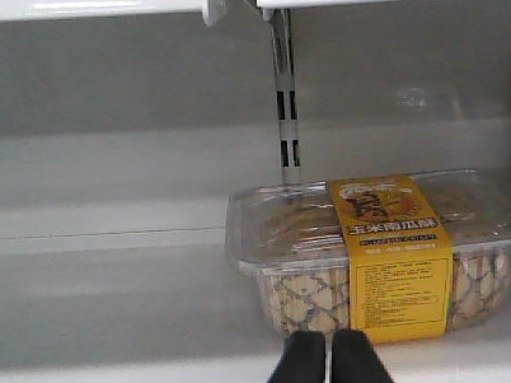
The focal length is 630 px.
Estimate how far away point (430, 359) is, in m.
0.48
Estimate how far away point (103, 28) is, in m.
0.61
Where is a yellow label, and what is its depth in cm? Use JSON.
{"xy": [398, 242], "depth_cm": 47.5}
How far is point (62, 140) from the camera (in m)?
0.65
